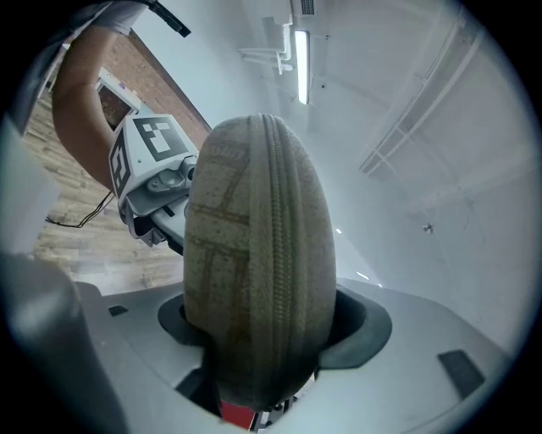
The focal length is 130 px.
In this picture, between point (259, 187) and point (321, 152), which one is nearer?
point (259, 187)

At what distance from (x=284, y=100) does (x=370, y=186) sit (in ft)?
10.117

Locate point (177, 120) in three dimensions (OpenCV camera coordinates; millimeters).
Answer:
(-2072, -2048, 2160)

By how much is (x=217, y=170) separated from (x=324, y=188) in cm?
306.1

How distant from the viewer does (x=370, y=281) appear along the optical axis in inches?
184.41

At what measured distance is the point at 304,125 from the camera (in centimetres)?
299.9

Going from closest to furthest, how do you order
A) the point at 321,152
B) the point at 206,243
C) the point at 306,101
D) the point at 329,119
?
the point at 206,243
the point at 306,101
the point at 329,119
the point at 321,152

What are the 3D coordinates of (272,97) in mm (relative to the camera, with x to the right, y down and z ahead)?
(89, -3109, 2798)

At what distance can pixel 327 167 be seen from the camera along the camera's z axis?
282.3cm

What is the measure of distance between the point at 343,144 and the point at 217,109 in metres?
3.154

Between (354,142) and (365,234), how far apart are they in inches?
80.42

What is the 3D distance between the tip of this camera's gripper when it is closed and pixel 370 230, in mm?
3274

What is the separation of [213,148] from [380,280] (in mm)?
3776

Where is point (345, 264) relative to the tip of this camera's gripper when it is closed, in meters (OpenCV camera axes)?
(3.605, 2.457, 5.098)

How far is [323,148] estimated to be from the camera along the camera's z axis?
289.5 cm

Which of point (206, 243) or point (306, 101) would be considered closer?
point (206, 243)

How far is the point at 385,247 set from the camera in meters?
2.260

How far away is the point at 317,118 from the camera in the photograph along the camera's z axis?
8.540 ft

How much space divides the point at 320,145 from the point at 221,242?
11.738 ft

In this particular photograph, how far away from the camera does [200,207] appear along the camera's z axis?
0.224 ft

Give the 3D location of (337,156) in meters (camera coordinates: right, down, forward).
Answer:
(1.680, -1.347, 2.784)

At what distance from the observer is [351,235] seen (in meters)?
2.541

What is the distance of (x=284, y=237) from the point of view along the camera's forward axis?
6.8 cm

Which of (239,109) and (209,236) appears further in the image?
(239,109)

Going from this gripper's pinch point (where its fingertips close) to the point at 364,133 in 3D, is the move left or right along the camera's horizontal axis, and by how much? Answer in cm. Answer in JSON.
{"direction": "right", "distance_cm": 184.9}

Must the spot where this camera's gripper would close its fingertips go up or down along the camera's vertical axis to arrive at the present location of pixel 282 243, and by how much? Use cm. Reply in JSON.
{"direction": "up", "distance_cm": 3.5}

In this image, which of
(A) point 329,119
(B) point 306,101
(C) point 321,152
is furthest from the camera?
(C) point 321,152
